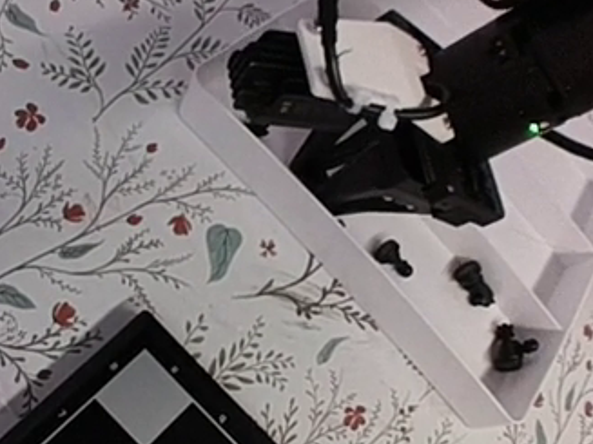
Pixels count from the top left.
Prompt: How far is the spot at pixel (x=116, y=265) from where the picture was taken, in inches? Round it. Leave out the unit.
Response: 12

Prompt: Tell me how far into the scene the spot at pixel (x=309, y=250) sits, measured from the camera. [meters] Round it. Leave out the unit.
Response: 0.34

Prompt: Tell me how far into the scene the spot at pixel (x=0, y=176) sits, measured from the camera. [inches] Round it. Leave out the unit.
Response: 11

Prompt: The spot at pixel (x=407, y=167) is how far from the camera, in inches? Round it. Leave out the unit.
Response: 11

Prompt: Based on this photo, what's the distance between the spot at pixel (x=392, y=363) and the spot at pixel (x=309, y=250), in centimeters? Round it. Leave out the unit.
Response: 8

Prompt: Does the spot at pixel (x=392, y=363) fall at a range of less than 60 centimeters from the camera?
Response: yes

